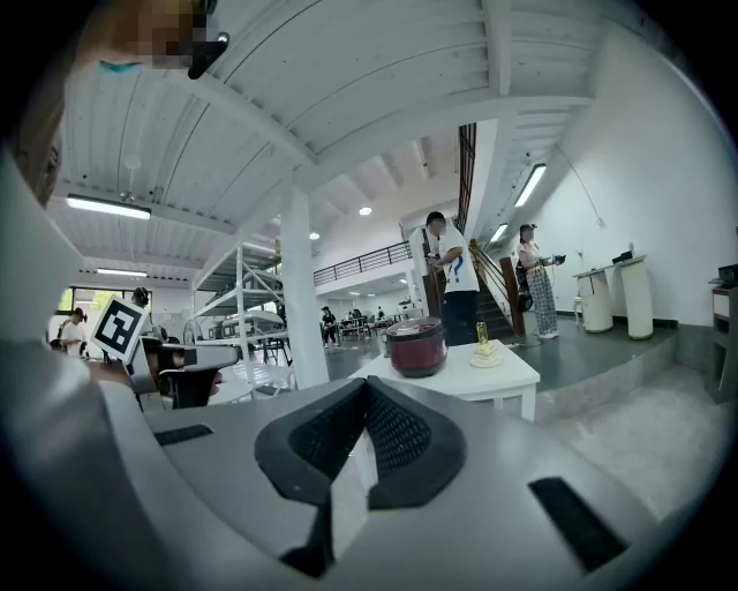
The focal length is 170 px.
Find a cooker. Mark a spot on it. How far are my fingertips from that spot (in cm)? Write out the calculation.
Where the fingertips would meet: at (357, 375), depth ≈ 10.7 cm
Cooker: at (415, 348), depth ≈ 66.1 cm
Forward = object depth - fingertip depth = 66.1 - 10.7 = 55.4 cm
Right of the fingertips ≈ 19.6 cm
Down from the fingertips ≈ 16.2 cm
Distance = √(forward² + right² + down²) = √(55.4² + 19.6² + 16.2²) = 61.0 cm
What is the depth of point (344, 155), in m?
1.511
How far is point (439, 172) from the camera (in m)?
6.215
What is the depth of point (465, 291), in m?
1.568
